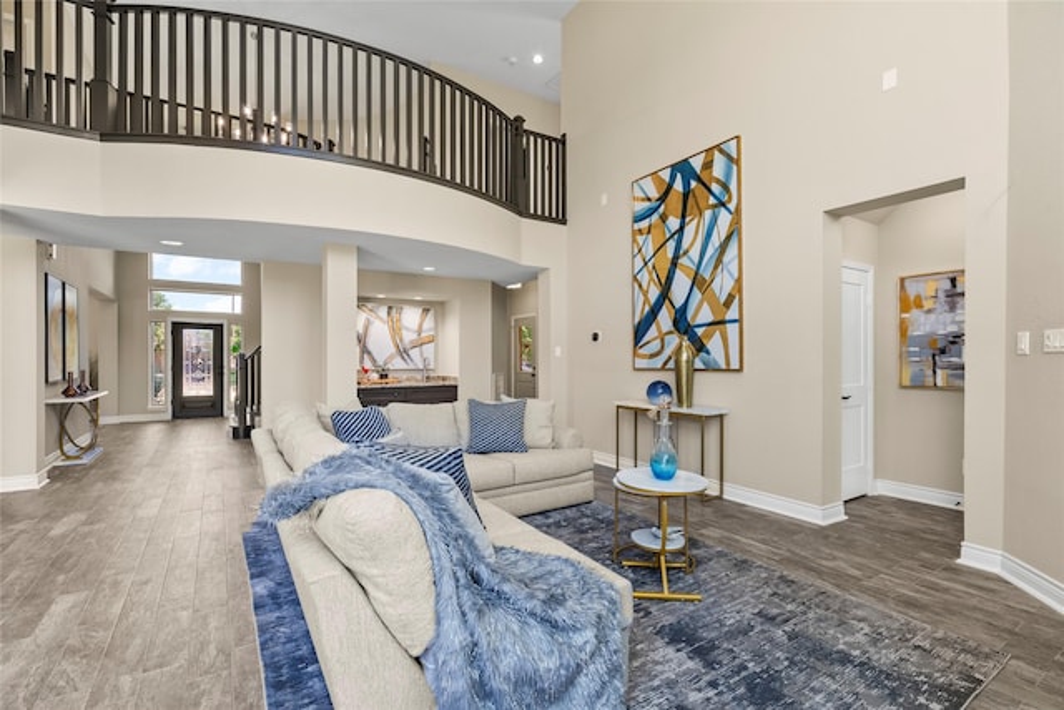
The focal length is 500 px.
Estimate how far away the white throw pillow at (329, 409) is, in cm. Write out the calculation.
Edge pixels: (315, 406), (362, 406)
Real size ≈ 34.9 cm
Size in pixels = 362 - 315 = 47 px
Depth = focal length × real size / size in pixels = 500 × 34.9 / 47 = 371.3 cm
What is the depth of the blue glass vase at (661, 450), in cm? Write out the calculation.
Edge pixels: (663, 419), (663, 481)
Real size ≈ 34.3 cm
Size in pixels = 481 - 419 = 62 px
Depth = focal length × real size / size in pixels = 500 × 34.3 / 62 = 276.6 cm
